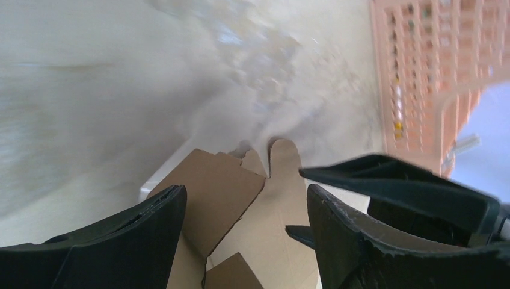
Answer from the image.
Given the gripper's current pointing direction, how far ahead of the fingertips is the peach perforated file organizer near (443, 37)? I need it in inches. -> Approximately 9.3 inches.
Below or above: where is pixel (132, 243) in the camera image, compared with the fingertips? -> In the camera image, pixel (132, 243) is below the fingertips.
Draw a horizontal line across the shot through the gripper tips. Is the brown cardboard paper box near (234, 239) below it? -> Yes.
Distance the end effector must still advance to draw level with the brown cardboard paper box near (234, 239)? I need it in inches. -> 0.9 inches from the fingertips.
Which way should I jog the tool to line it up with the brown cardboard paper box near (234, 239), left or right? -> left
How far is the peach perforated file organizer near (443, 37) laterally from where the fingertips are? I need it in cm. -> My estimate is 24.0 centimeters right.
